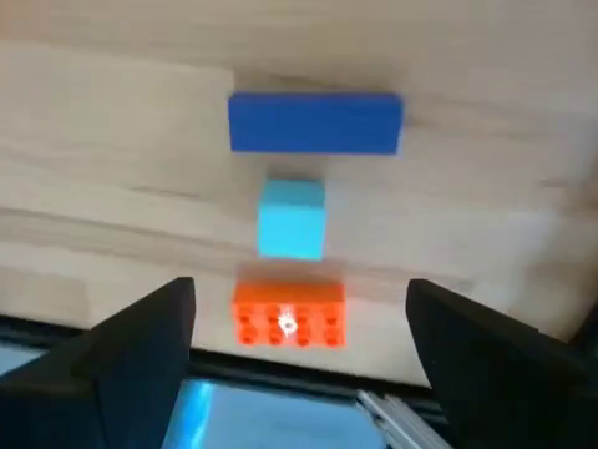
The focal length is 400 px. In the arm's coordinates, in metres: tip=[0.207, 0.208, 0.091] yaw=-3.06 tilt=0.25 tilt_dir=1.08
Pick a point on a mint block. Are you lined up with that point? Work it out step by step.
Mint block: at (292, 218)
Spot straight below the gripper: (317, 157)
Error right in the picture ≈ -0.009 m
Error up in the picture ≈ -0.025 m
Picture right, in the arm's axes = (cos(yaw), sin(yaw)) = (cos(-3.06), sin(-3.06)) = (-0.997, -0.082)
Picture up, in the arm's axes = (-sin(yaw), cos(yaw)) = (0.082, -0.997)
Move = error right × picture right + error up × picture up = -0.009 × (-0.997, -0.082) + (-0.025) × (0.082, -0.997) = (0.007, 0.026) m
Goal = tip + move = (0.207, 0.208) + (0.007, 0.026) = (0.214, 0.234) m
Length of the move = √(0.007² + 0.026²) = 0.027 m
Lined up (within 0.02 m)? 0.027 ≥ 0.02, so no
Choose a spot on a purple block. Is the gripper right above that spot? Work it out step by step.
Purple block: at (315, 122)
Spot straight below the gripper: (317, 157)
Error right in the picture ≈ -0.002 m
Error up in the picture ≈ 0.016 m
Picture right, in the arm's axes = (cos(yaw), sin(yaw)) = (cos(-3.06), sin(-3.06)) = (-0.997, -0.082)
Picture up, in the arm's axes = (-sin(yaw), cos(yaw)) = (0.082, -0.997)
Move = error right × picture right + error up × picture up = -0.002 × (-0.997, -0.082) + 0.016 × (0.082, -0.997) = (0.003, -0.016) m
Goal = tip + move = (0.207, 0.208) + (0.003, -0.016) = (0.210, 0.192) m
Length of the move = √(0.003² + (-0.016)²) = 0.016 m
Lined up (within 0.02 m)? 0.016 < 0.02, so yes
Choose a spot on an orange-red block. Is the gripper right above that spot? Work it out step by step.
Orange-red block: at (287, 311)
Spot straight below the gripper: (317, 157)
Error right in the picture ≈ -0.010 m
Error up in the picture ≈ -0.091 m
Picture right, in the arm's axes = (cos(yaw), sin(yaw)) = (cos(-3.06), sin(-3.06)) = (-0.997, -0.082)
Picture up, in the arm's axes = (-sin(yaw), cos(yaw)) = (0.082, -0.997)
Move = error right × picture right + error up × picture up = -0.010 × (-0.997, -0.082) + (-0.091) × (0.082, -0.997) = (0.003, 0.092) m
Goal = tip + move = (0.207, 0.208) + (0.003, 0.092) = (0.210, 0.300) m
Length of the move = √(0.003² + 0.092²) = 0.092 m
Lined up (within 0.02 m)? 0.092 ≥ 0.02, so no
